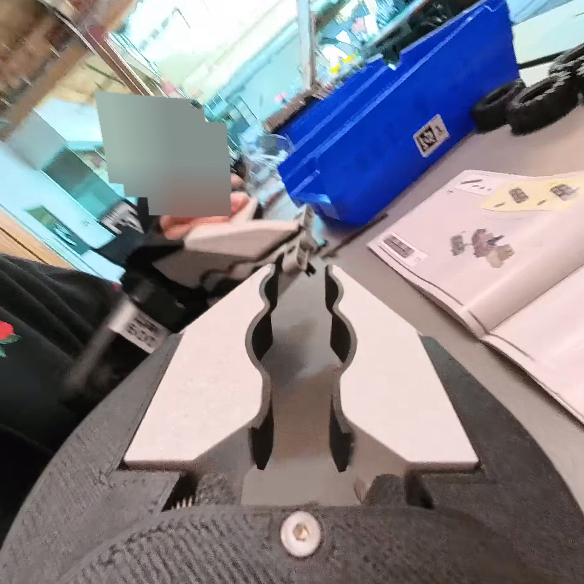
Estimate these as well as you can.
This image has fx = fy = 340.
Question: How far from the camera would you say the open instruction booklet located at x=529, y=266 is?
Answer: 18.8 centimetres

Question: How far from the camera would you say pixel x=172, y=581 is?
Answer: 4.5 centimetres

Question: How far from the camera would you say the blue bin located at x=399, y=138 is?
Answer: 38.8 centimetres

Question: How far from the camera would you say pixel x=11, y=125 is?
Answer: 433.4 centimetres

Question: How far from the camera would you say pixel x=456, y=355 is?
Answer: 19.5 centimetres

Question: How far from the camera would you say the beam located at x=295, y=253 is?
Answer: 15.6 centimetres

